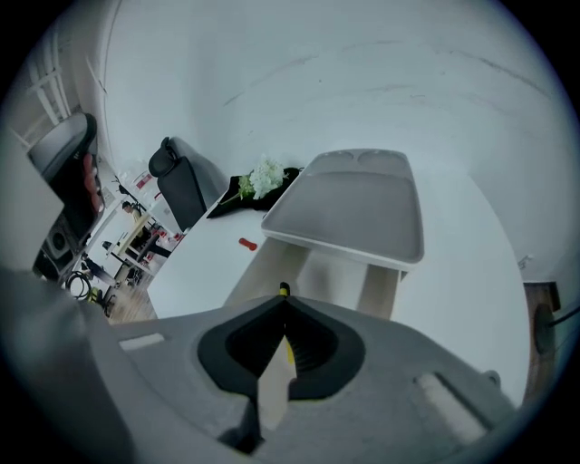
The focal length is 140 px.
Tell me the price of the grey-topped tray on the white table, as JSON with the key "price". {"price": "can't tell from the photo"}
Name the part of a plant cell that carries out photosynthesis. The chloroplast
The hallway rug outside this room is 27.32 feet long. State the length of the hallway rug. The hallway rug is 27.32 feet long.
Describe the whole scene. A wide-angle view looks past a grey and black gripper at a white table against a pale wall. On the table are a grey-topped unit with an open compartment beneath it, a small reddish object and some flowers on black material. To the left, a cluttered room with dark seats and a person is visible in the background.
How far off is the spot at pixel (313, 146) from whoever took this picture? Around 0.356 metres.
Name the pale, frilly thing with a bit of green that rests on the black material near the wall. It looks like a bunch of white flowers with some green leaves.
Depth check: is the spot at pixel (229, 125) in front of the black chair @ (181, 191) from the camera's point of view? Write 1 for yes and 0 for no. 1
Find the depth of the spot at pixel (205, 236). Around 0.394 metres.
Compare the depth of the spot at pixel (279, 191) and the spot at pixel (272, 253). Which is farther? The spot at pixel (279, 191).
